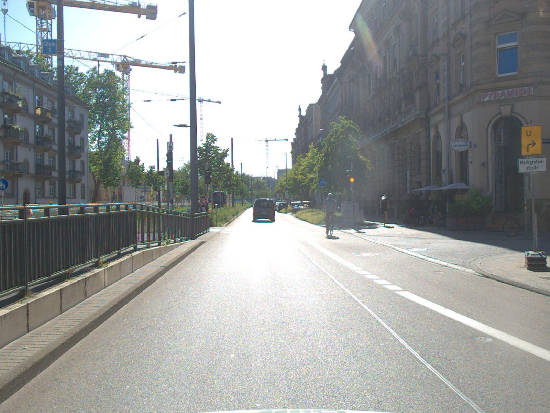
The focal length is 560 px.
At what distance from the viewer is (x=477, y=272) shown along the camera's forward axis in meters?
12.1

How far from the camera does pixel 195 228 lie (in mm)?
22023

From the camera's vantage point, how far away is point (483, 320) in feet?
23.8

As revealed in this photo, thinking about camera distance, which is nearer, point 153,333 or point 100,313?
point 153,333

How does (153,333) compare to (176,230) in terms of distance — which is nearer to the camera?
(153,333)

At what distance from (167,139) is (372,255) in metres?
13.8

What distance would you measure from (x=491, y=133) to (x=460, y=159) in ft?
11.8

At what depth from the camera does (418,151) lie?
1471 inches

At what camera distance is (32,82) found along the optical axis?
2437 inches

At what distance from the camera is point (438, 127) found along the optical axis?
32.3 metres

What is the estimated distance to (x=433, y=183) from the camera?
107 feet

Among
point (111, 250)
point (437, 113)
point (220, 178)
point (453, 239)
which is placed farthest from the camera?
point (220, 178)

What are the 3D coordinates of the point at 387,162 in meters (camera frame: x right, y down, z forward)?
(9.03, -3.38, 44.60)

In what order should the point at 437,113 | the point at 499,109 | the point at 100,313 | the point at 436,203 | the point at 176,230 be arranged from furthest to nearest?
1. the point at 437,113
2. the point at 436,203
3. the point at 499,109
4. the point at 176,230
5. the point at 100,313

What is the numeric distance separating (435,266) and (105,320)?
28.6ft

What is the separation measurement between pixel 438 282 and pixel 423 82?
25969 millimetres

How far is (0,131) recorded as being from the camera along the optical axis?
177 ft

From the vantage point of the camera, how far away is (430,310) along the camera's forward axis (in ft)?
26.2

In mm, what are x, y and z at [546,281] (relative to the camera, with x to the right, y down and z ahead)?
(5042, 1326, 10347)

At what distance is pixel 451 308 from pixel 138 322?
14.4 feet

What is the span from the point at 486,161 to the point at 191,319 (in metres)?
21.9

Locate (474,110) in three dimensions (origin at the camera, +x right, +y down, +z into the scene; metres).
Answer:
(9.54, -4.35, 26.53)

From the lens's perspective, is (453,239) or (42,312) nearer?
(42,312)
